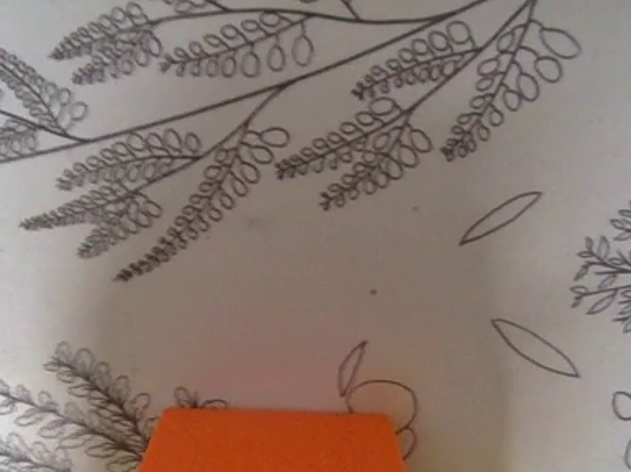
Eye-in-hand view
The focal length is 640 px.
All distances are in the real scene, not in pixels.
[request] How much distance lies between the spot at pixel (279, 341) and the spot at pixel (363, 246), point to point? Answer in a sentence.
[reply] The actual distance between the spot at pixel (279, 341) and the spot at pixel (363, 246) is close to 1.7 cm.
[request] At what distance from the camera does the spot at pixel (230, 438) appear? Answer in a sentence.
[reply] The spot at pixel (230, 438) lies at roughly 8.1 cm from the camera.
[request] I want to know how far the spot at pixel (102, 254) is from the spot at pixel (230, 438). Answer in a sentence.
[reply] The 3D distance between the spot at pixel (102, 254) and the spot at pixel (230, 438) comes to 2.9 cm.
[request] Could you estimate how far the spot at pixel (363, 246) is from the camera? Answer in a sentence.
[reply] The spot at pixel (363, 246) appears at a camera distance of 8.2 cm.
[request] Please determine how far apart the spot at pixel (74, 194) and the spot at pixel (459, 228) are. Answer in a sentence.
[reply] The spot at pixel (459, 228) lies at a distance from the spot at pixel (74, 194) of about 4.9 cm.
